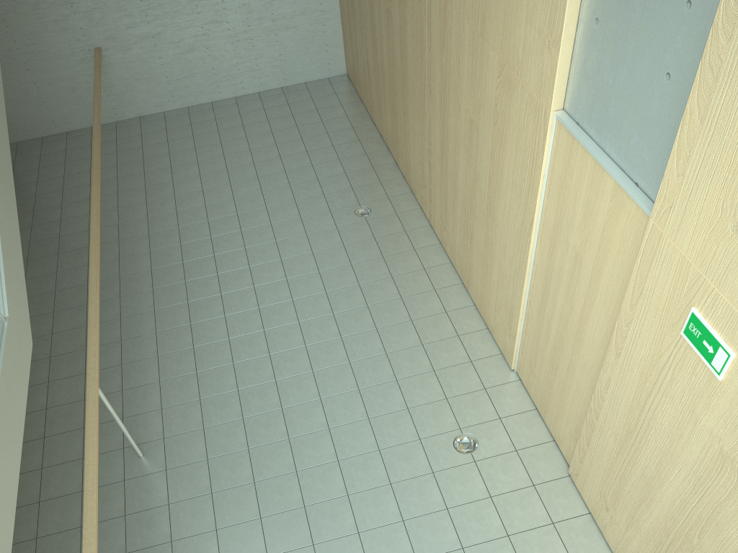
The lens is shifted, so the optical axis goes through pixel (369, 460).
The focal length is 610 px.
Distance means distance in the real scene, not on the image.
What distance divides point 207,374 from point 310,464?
139 cm

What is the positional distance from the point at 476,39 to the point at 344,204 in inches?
107

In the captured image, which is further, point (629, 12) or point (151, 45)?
point (151, 45)

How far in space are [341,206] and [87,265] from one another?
8.95 ft

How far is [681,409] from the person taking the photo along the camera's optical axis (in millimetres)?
2869

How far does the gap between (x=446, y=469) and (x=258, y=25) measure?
22.0ft

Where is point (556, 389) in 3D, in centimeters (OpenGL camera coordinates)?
(131, 49, -428)

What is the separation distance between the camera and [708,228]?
7.86 feet

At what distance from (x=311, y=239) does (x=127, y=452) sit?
2940 mm

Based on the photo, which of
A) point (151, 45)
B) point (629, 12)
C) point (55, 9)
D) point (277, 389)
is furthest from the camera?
point (151, 45)

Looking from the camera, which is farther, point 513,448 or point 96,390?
point 513,448

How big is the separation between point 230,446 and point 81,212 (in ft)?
13.3

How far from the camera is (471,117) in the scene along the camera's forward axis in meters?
4.46

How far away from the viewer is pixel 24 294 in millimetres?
3624

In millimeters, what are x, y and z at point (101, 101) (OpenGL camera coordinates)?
(-3460, 4639, -7933)

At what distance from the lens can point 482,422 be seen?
4720mm

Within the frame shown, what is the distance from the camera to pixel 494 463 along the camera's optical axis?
14.7 feet

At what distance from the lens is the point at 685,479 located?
9.77 ft

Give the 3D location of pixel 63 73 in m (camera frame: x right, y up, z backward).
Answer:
(-3.78, 4.79, -7.58)

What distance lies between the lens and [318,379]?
202 inches

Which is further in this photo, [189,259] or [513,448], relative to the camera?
[189,259]

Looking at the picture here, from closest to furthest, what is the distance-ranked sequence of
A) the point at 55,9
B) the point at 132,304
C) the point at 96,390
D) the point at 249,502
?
the point at 96,390 → the point at 249,502 → the point at 132,304 → the point at 55,9

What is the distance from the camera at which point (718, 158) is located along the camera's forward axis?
225 centimetres
